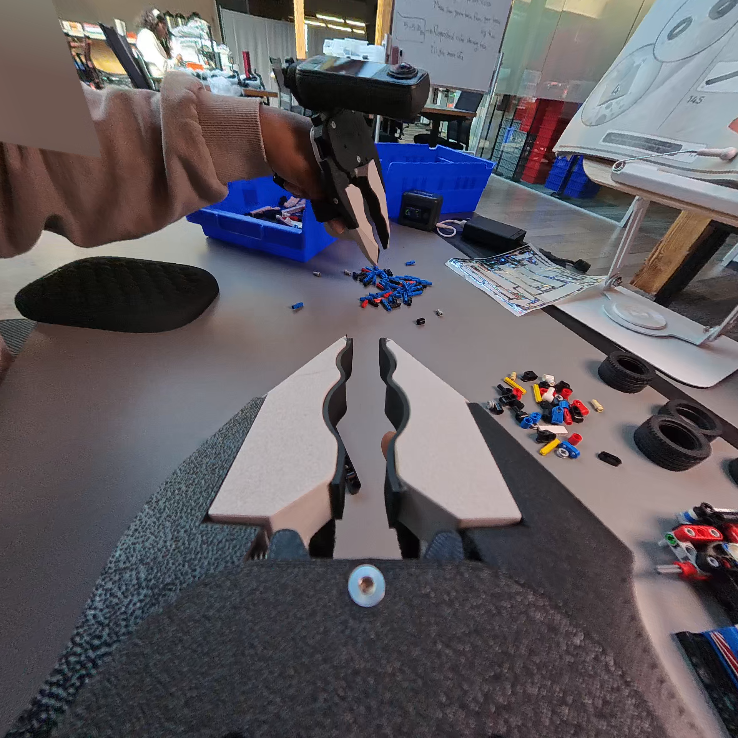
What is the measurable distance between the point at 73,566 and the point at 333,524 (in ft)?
0.469

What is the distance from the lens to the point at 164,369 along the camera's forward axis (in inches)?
11.17

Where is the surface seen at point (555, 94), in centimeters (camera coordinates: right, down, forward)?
(233.8, -343.7, 388.0)

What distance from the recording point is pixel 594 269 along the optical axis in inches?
91.71

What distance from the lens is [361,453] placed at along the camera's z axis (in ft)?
0.783

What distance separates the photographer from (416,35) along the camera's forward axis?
2270 millimetres

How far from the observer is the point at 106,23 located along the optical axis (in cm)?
422.9

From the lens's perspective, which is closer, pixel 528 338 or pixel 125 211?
pixel 125 211

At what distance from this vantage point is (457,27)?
7.516ft

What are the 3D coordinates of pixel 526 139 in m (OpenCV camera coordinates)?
(2.227, -3.243, 4.380)

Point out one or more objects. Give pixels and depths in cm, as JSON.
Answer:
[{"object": "stand", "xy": [627, 238], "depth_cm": 41.8}, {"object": "partly built model", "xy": [703, 547], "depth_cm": 18.7}, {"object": "sticker sheet", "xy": [519, 279], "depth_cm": 48.8}]

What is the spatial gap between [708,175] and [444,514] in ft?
1.474

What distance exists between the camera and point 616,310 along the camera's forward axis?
0.425 meters

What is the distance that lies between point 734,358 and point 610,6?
5.208m

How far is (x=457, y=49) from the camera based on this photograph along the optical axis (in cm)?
236.9

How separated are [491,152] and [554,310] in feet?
19.416

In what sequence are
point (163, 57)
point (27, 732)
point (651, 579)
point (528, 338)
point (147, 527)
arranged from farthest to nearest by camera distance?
point (163, 57), point (528, 338), point (651, 579), point (147, 527), point (27, 732)

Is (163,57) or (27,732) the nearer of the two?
(27,732)
